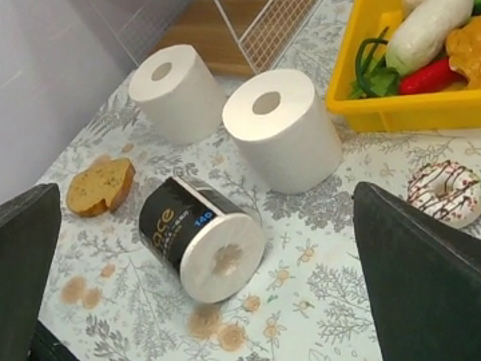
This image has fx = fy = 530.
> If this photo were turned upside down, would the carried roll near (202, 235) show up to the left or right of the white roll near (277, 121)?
right
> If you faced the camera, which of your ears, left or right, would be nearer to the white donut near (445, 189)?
left
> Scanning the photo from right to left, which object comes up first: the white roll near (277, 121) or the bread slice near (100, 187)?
the white roll
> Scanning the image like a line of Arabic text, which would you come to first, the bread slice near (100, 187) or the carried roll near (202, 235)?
the carried roll
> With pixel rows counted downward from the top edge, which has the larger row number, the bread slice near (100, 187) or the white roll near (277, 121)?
the bread slice
